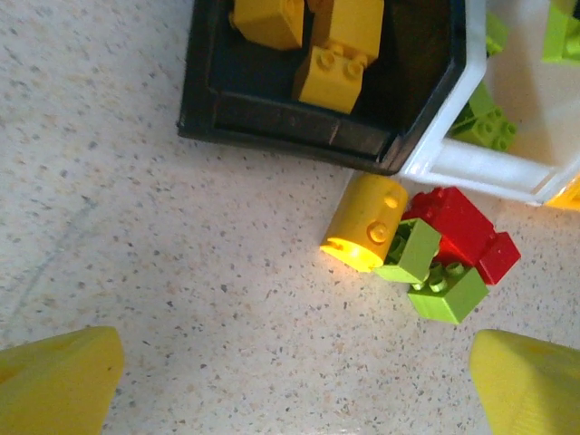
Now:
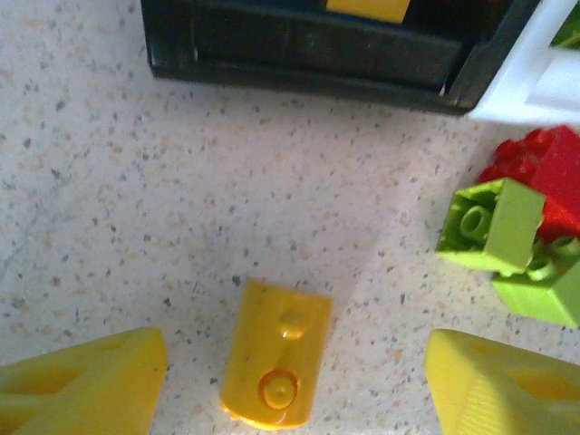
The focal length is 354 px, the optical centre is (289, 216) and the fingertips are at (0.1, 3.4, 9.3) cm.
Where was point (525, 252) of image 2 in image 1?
[425, 269]
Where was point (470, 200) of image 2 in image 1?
[395, 231]
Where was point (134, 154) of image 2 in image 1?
[149, 187]
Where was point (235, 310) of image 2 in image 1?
[222, 310]
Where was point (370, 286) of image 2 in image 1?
[322, 295]
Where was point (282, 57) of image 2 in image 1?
[273, 130]
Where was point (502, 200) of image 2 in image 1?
[413, 232]
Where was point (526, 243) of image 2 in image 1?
[426, 263]
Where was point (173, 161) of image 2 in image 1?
[179, 194]
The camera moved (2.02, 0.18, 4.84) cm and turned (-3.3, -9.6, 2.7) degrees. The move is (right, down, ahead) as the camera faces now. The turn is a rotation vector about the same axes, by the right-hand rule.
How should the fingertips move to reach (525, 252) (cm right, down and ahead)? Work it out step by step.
Same point in image 1: (425, 269)
Lens distortion: small, but the parallax is too slight for a reliable depth
Depth: about 13.2 cm
Right of the camera = (x - centre x) * depth / focal length = (525 - 289) * 13.2 / 354 = 8.8 cm
Down from the camera = (y - centre y) * depth / focal length = (252 - 216) * 13.2 / 354 = 1.3 cm
Offset = (right, down, depth) - fingertips = (8.8, 1.3, 13.2) - (0.1, 3.4, 9.3) = (8.7, -2.1, 3.9) cm
Would the fingertips close on that exact spot? no
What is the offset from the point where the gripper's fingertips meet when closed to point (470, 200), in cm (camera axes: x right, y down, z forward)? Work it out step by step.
Same point in image 1: (395, 231)
Lens distortion: small
With the camera's turn undone = (395, 231) rotated by (3.3, 9.6, -2.7) degrees = (464, 204)
Shift in x = 464 - 470 = -6 px, too small to triangulate
Depth: about 15.2 cm
Right of the camera = (x - centre x) * depth / focal length = (470 - 289) * 15.2 / 354 = 7.8 cm
Down from the camera = (y - centre y) * depth / focal length = (200 - 216) * 15.2 / 354 = -0.7 cm
Offset = (right, down, depth) - fingertips = (7.8, -0.7, 15.2) - (0.1, 3.4, 9.3) = (7.7, -4.1, 5.9) cm
Would the fingertips close on that exact spot? no
